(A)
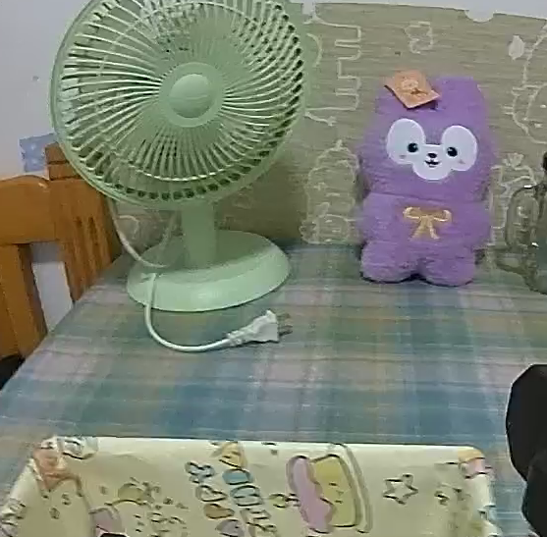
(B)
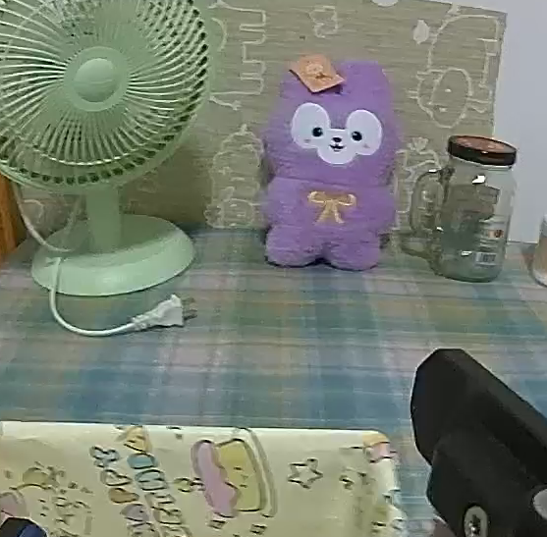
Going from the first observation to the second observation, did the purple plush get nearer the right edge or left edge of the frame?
left edge
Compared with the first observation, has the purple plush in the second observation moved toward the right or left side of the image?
left
